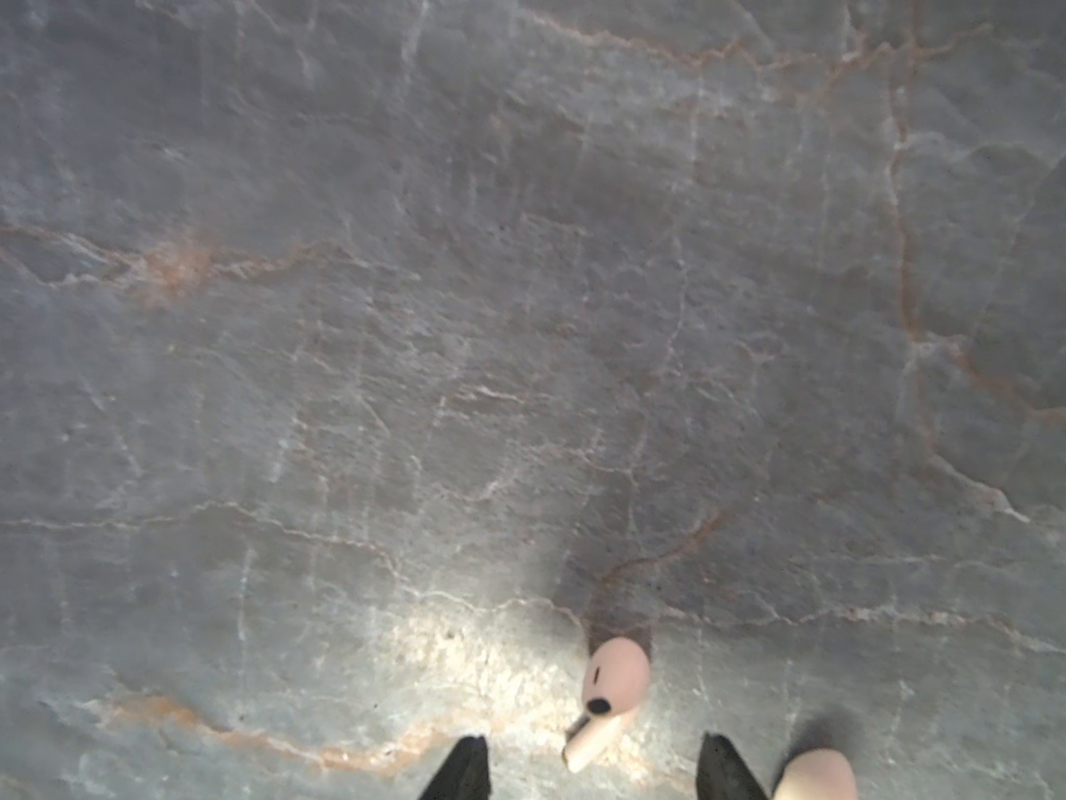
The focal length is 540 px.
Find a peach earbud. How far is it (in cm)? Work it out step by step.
Position in the image: (617, 679)
Opposite edges: (595, 758), (629, 639)
Apparent size = √((629 - 595)² + (758 - 639)²) = 124 px
Actual size ≈ 2.8 cm
Depth = focal length × actual size / apparent size = 540 × 2.8 / 124 = 12.2 cm
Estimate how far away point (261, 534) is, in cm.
12.3
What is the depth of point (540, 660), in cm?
12.3
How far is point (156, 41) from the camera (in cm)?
10.8
